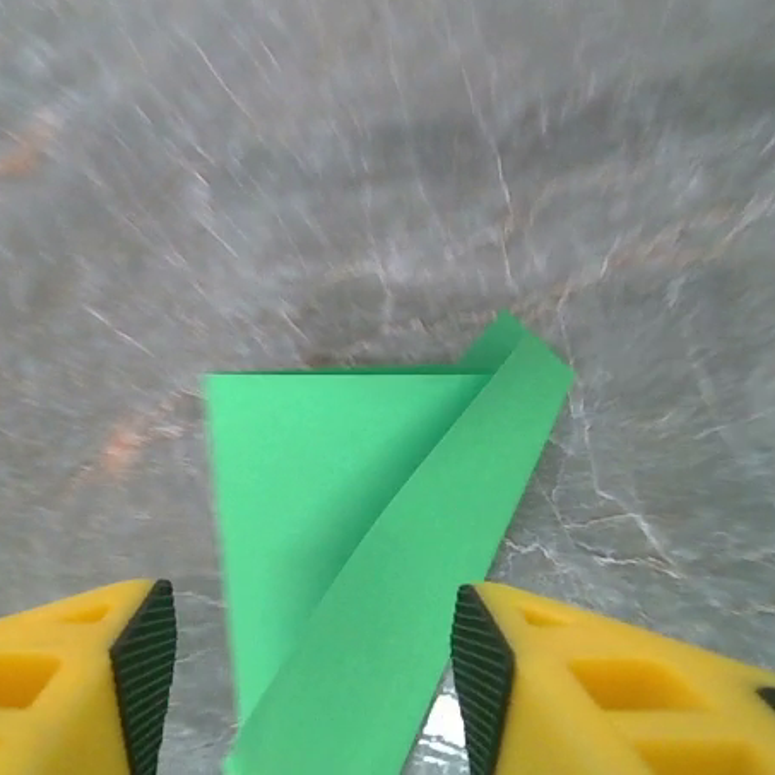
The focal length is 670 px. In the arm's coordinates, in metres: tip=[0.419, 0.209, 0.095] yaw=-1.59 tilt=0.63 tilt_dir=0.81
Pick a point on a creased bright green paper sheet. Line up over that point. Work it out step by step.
Creased bright green paper sheet: at (368, 485)
Where the gripper would land: (413, 534)
Error right in the picture: about -0.012 m
Error up in the picture: about 0.007 m
Picture right, in the arm's axes = (cos(yaw), sin(yaw)) = (cos(-1.59), sin(-1.59)) = (-0.019, -1.000)
Picture up, in the arm's axes = (-sin(yaw), cos(yaw)) = (1.000, -0.019)
Move = error right * picture right + error up * picture up = -0.012 * (-0.019, -1.000) + 0.007 * (1.000, -0.019) = (0.007, 0.012) m
Target = tip + move = (0.419, 0.209) + (0.007, 0.012) = (0.426, 0.221) m
Distance to move = sqrt(0.007^2 + 0.012^2) = 0.014 m
Lined up before moving (within 0.02 m)? 0.014 < 0.02, so yes
